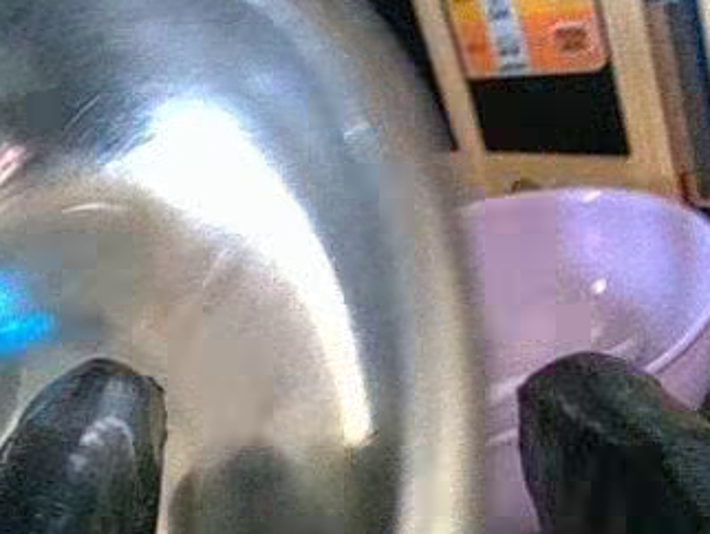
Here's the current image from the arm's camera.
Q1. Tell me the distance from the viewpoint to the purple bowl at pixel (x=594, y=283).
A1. 0.292 meters

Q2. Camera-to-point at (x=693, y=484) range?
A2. 0.070 meters

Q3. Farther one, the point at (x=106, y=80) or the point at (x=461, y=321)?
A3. the point at (x=106, y=80)

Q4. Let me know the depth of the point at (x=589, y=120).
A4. 0.317 meters

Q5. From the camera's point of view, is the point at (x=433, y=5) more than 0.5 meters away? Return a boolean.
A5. false

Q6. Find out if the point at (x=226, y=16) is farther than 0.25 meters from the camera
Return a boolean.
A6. false

